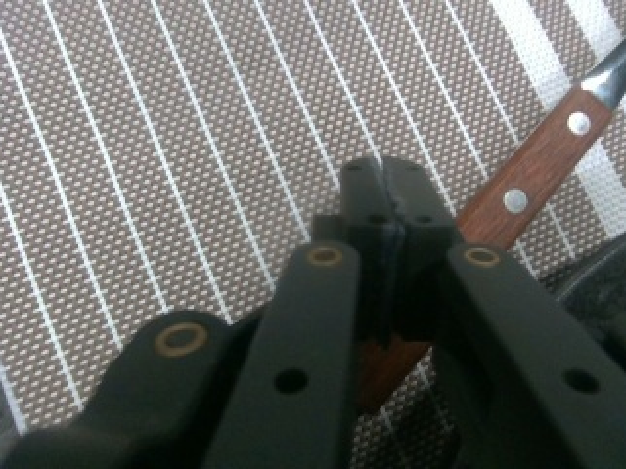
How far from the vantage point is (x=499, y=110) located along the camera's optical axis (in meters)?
0.112

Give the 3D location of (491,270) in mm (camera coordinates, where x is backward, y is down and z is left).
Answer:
(-69, 6, -30)

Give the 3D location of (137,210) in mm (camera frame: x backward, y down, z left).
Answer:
(-106, -6, 42)

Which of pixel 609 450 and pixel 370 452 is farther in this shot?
pixel 370 452

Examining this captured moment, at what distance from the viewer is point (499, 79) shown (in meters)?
0.113

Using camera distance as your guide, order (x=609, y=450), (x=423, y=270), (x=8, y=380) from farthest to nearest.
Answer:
1. (x=8, y=380)
2. (x=423, y=270)
3. (x=609, y=450)

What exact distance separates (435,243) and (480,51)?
6.8 centimetres

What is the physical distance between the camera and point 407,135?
0.361 feet

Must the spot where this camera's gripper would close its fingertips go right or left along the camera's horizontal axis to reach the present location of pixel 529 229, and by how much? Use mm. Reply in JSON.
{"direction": "right", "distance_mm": 43}

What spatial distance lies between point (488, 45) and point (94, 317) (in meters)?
0.123

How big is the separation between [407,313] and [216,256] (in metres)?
0.049

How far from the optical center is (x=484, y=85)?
0.370 feet

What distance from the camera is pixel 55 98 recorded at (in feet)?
0.358

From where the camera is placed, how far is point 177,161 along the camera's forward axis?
10.8 centimetres

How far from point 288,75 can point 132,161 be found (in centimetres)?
4.5

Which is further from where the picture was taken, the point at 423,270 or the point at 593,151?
the point at 593,151

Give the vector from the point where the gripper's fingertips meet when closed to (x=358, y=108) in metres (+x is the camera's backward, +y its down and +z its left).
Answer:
(-0.004, -0.029, 0.002)

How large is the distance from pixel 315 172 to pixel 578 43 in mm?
85

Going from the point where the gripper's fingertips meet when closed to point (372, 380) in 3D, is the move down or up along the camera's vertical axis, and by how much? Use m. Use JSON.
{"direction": "down", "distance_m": 0.035}

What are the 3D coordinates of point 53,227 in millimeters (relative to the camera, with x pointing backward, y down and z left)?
(-105, -2, 60)

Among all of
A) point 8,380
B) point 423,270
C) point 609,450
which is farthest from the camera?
point 8,380

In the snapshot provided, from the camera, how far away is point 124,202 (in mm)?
106

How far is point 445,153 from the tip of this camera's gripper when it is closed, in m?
0.027

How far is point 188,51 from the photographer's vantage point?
112 mm

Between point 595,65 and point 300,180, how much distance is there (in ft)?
0.295

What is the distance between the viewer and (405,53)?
11.4cm
